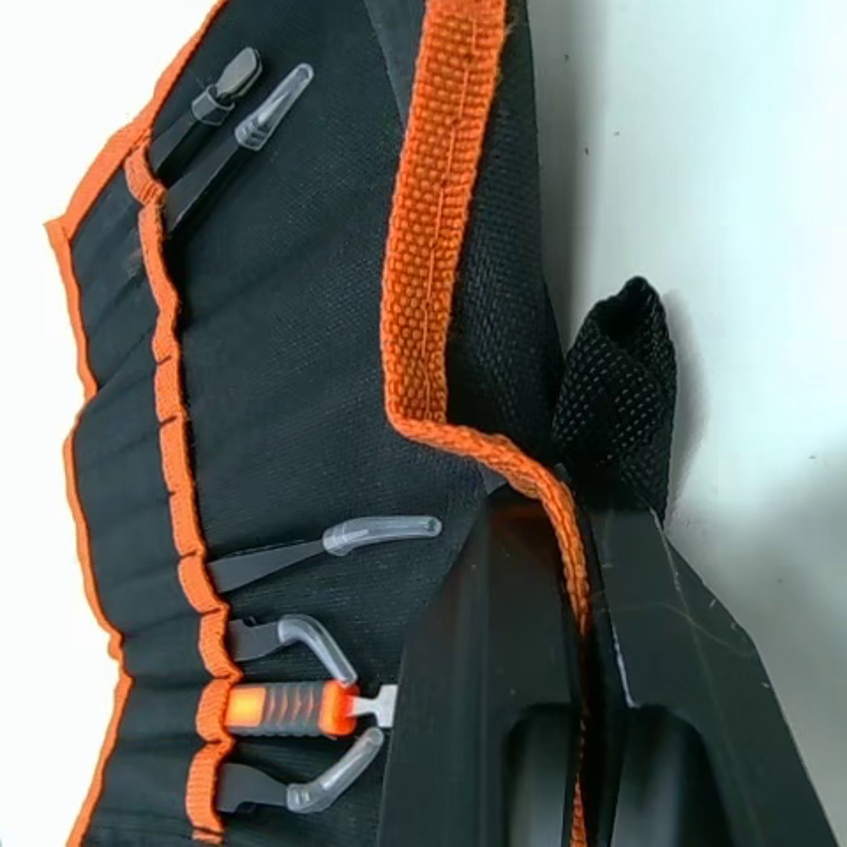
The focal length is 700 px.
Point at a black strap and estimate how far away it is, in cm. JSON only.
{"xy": [620, 397], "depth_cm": 8.7}
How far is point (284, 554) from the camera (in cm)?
14.4
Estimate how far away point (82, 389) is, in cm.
24.3
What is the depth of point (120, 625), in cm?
21.3
